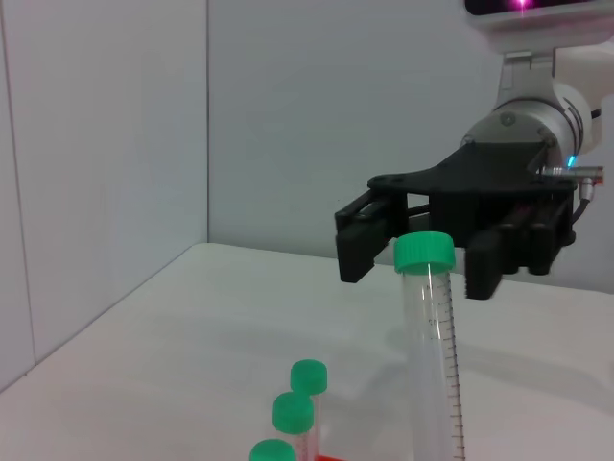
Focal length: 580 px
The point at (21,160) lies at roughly 47.9 cm from the camera.
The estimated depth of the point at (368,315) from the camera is 66.4 cm.
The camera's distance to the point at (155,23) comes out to 66.0 cm.
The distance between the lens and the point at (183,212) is 79.7 cm.
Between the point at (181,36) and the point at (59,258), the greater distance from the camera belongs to the point at (181,36).
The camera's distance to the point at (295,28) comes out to 78.0 cm.
